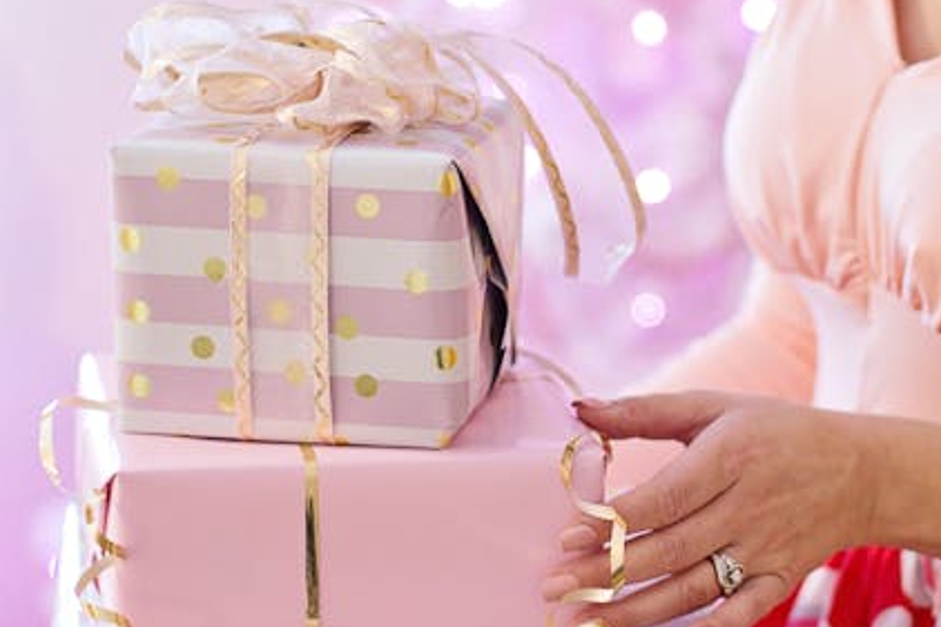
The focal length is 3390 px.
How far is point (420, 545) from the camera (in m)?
1.54
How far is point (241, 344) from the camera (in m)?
1.53
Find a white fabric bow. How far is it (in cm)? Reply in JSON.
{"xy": [297, 70], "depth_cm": 157.0}
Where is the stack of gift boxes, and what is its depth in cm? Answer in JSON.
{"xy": [348, 572], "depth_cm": 154.7}
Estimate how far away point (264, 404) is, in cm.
154.7
